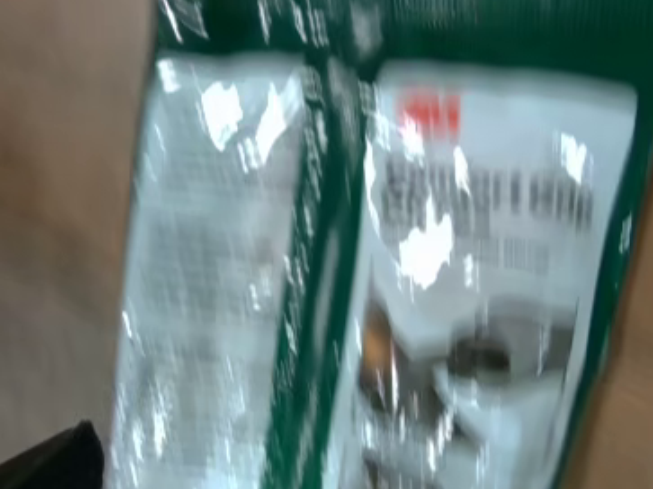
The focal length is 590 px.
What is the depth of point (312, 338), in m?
0.151
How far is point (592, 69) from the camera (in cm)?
13.6
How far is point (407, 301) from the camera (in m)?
0.141
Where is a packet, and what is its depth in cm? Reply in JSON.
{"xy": [407, 94], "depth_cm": 14.2}
